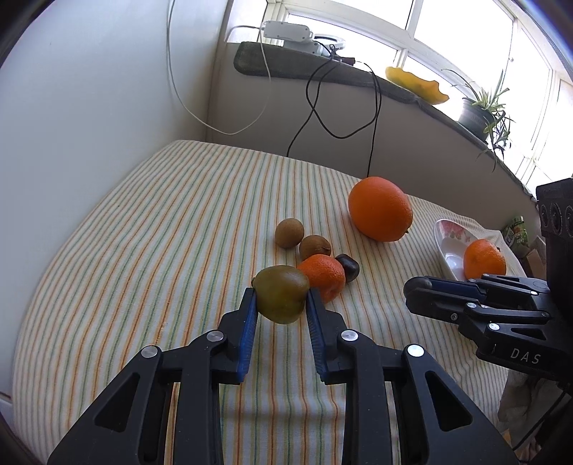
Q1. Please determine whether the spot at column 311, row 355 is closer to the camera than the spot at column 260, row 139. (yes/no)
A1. yes

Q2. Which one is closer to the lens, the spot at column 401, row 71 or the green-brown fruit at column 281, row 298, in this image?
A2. the green-brown fruit at column 281, row 298

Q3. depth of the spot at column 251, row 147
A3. approx. 19.2 inches

